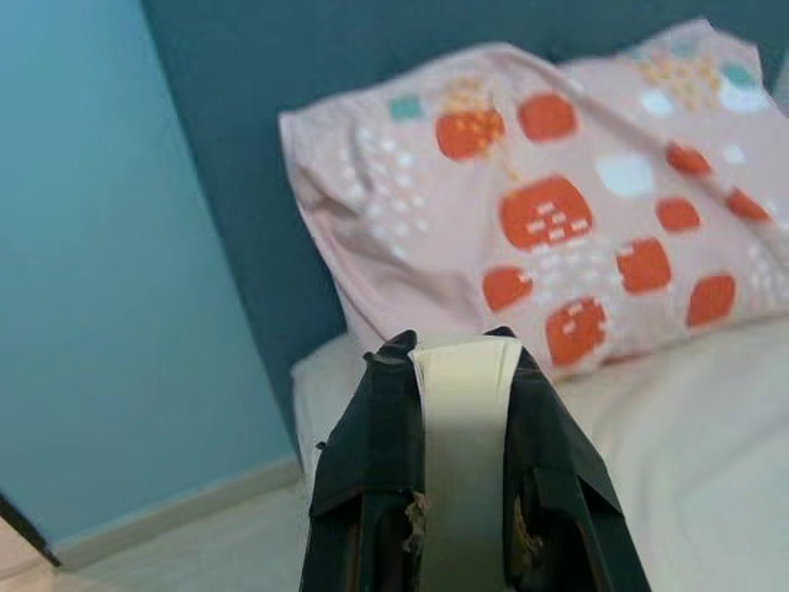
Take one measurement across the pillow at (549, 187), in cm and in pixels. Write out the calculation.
Real size ≈ 33.0 cm
Edge pixels: (507, 45), (602, 363)
Size in the image = √((602 − 507)² + (363 − 45)²) = 332 px
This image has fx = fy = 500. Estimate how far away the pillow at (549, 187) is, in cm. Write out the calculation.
Distance = focal length × real size ÷ size in the image = 500 × 33.0 ÷ 332 = 49.7 cm
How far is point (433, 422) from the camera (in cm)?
7.8
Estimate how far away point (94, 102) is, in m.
0.53
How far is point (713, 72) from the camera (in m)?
0.56
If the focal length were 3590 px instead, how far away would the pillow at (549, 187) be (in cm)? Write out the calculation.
Distance = focal length × real size ÷ size in the image = 3590 × 33.0 ÷ 332 = 356.8 cm
